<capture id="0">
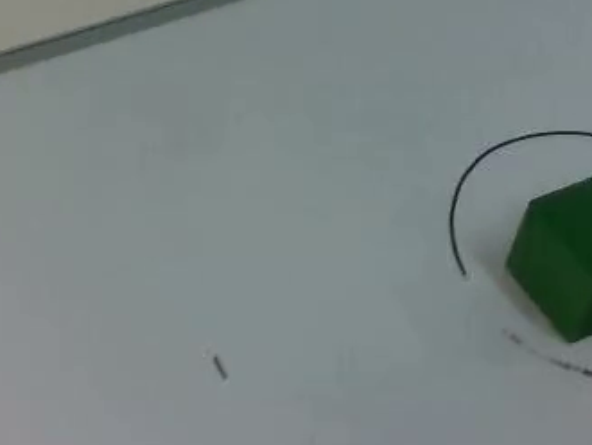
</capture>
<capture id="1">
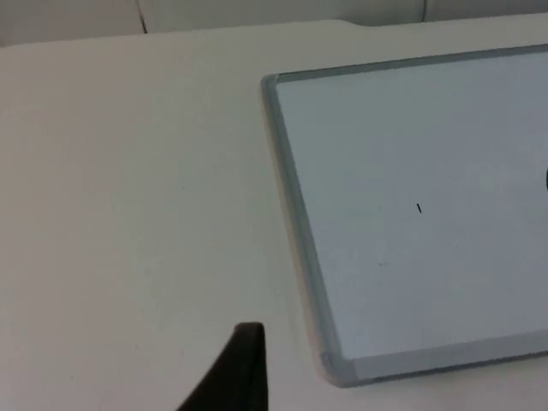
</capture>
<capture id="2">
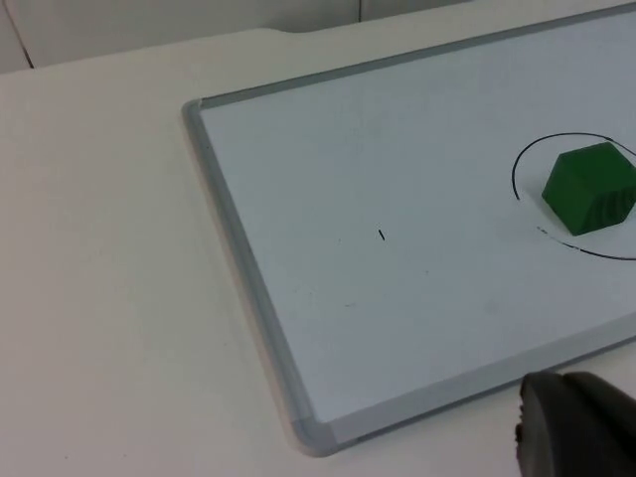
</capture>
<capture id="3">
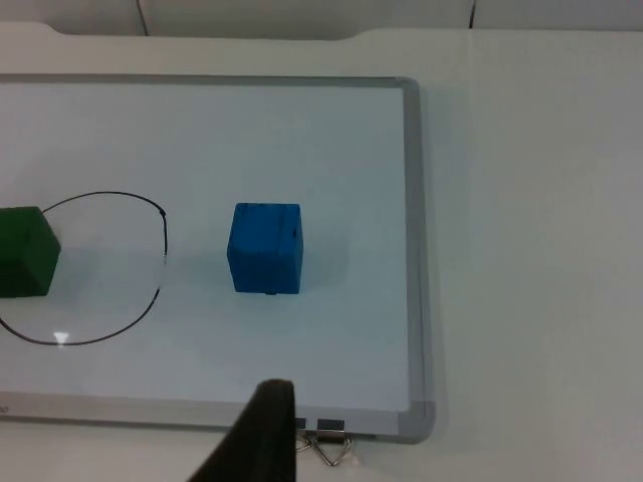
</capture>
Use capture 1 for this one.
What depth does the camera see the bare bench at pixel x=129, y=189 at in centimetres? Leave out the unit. 52.5
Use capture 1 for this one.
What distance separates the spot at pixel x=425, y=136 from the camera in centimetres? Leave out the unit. 56.6
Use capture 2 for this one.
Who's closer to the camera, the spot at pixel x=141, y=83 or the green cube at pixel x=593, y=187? green cube at pixel x=593, y=187
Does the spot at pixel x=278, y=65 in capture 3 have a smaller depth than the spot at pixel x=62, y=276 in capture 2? no
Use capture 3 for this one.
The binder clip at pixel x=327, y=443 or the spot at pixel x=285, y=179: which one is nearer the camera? binder clip at pixel x=327, y=443
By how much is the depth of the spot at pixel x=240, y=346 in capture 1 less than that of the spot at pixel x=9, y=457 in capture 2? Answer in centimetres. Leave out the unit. 28.2
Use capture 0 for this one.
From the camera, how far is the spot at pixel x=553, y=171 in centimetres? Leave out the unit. 57.0
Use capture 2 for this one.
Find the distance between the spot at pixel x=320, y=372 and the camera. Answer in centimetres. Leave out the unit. 42.4
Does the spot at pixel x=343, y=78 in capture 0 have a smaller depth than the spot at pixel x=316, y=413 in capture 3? no
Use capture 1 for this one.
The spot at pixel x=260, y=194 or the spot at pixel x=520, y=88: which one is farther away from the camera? spot at pixel x=520, y=88
